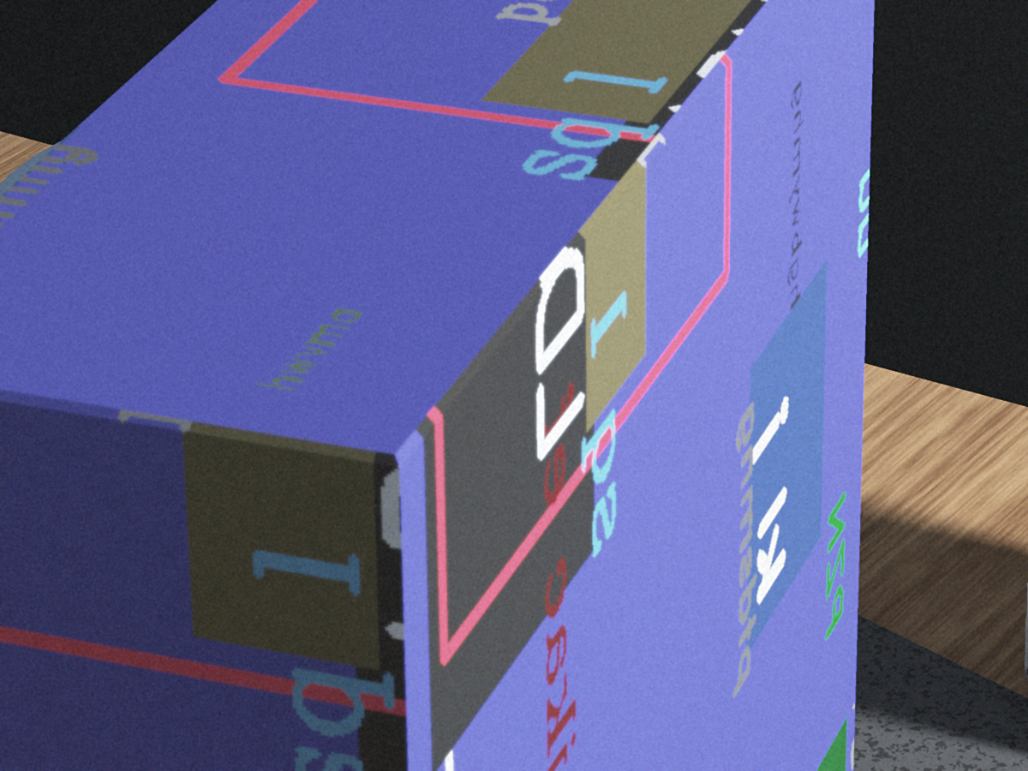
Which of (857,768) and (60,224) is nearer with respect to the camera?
(60,224)

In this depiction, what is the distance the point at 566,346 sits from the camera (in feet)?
1.47

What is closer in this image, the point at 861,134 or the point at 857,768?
the point at 861,134

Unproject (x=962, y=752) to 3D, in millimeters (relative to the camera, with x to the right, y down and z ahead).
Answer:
(76, 62, 740)

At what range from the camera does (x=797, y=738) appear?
56.5 centimetres

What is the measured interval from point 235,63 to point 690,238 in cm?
5.4

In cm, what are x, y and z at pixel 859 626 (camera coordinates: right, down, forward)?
(6.1, 4.3, 77.7)

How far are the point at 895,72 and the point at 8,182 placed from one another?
391 millimetres

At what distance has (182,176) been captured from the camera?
0.46 meters

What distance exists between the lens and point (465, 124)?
0.47m

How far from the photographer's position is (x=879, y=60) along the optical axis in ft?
3.84

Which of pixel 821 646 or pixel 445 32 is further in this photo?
pixel 821 646

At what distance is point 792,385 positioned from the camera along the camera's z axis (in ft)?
1.76

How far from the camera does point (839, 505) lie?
0.57 meters

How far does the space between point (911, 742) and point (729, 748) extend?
21.4 cm

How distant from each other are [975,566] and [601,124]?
34.0cm

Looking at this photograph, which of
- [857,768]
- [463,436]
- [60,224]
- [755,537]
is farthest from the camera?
[857,768]

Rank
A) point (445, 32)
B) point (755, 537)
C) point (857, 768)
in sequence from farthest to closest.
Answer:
point (857, 768)
point (755, 537)
point (445, 32)

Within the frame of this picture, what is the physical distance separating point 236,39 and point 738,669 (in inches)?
3.98

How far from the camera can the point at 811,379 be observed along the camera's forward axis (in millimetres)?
545

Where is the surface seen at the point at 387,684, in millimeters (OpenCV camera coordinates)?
(-12, 28, 417)

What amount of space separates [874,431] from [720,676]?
0.33 metres

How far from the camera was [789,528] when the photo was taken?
545mm
